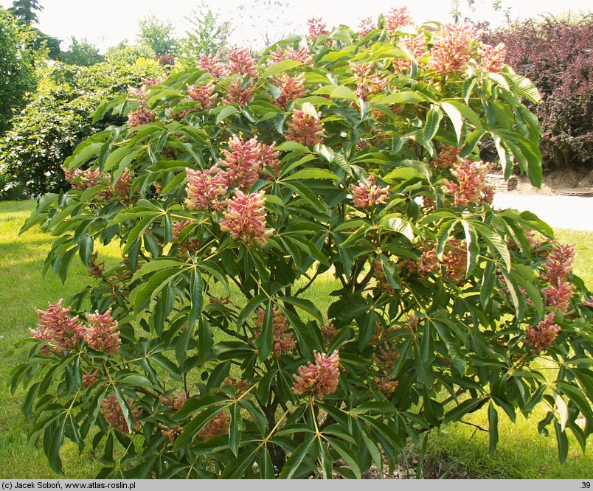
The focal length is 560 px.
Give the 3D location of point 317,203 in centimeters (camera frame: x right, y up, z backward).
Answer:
(6, 12, -164)

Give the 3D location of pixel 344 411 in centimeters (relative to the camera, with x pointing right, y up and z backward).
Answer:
(16, -54, -181)

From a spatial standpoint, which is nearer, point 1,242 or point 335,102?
point 335,102

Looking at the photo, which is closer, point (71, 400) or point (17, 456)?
point (71, 400)

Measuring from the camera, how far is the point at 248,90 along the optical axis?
6.27 ft

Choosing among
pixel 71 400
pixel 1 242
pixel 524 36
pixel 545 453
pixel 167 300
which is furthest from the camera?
pixel 524 36

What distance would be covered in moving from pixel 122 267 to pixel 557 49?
1248 cm

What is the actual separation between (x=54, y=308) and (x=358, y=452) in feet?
3.52

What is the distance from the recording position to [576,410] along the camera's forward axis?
72.7 inches

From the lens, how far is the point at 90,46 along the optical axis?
50.7 meters

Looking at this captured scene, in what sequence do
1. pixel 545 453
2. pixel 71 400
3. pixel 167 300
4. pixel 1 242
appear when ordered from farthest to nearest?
pixel 1 242 > pixel 545 453 > pixel 71 400 > pixel 167 300

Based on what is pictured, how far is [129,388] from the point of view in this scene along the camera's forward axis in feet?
6.13

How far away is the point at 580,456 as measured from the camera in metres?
3.08

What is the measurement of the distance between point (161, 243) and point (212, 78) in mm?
610

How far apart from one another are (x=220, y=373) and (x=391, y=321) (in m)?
0.72

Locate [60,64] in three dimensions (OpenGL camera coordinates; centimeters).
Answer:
(-496, 381, -1179)

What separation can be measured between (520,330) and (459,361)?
0.36m

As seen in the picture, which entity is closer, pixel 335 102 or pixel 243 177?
pixel 243 177

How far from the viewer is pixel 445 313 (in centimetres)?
177

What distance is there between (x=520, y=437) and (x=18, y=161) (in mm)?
7894

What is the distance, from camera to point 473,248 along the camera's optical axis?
1528mm

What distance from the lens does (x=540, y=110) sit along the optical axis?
12195mm

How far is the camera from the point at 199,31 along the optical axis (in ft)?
83.3
